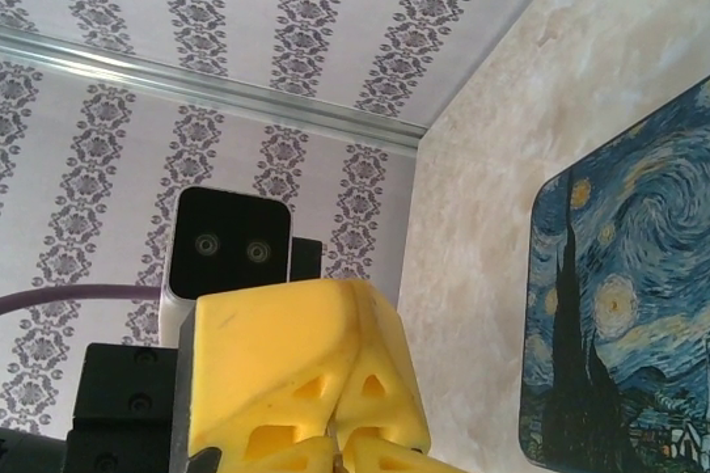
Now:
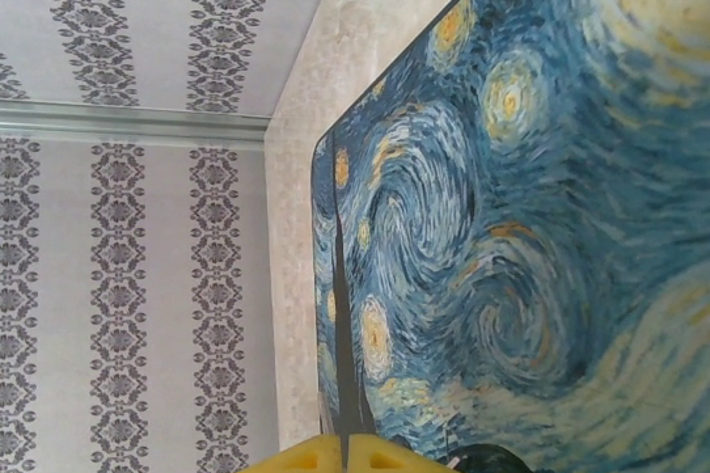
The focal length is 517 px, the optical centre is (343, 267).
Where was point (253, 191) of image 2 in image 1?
[397, 192]
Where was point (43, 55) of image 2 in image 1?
[255, 38]
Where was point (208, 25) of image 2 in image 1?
[404, 28]
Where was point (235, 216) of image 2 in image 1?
[376, 211]
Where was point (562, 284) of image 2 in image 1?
out of view
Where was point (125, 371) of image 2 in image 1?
hidden
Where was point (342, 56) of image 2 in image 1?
[543, 57]
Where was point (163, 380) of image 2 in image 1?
hidden
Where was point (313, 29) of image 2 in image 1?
[508, 38]
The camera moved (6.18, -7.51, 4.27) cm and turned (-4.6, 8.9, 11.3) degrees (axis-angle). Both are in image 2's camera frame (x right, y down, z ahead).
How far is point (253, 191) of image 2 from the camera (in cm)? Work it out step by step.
In image 1: (397, 192)
Lens distortion: small
With the camera's turn undone = (397, 192) rotated by (4.6, -8.9, -11.3) degrees = (297, 148)
Shift in x = 297 - 253 = 44 px
Pixels from centre = 297 - 343 = -46 px
Depth = (focal length * move right - pixels from centre * move ahead) / shift = (517 * 6.18 - (-46) * 4.27) / 44 = (3195.06 - (-196.42)) / 44 = 3391.48 / 44 = 77.1 cm
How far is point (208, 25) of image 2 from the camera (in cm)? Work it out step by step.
In image 1: (404, 28)
Lens distortion: small
With the camera's turn undone = (404, 28) rotated by (4.6, -8.9, -11.3) degrees = (271, -24)
Shift in x = 271 - 208 = 63 px
Pixels from centre = 271 - 343 = -72 px
Depth = (focal length * move right - pixels from centre * move ahead) / shift = (517 * 6.18 - (-72) * 4.27) / 63 = (3195.06 - (-307.44)) / 63 = 3502.5 / 63 = 55.6 cm
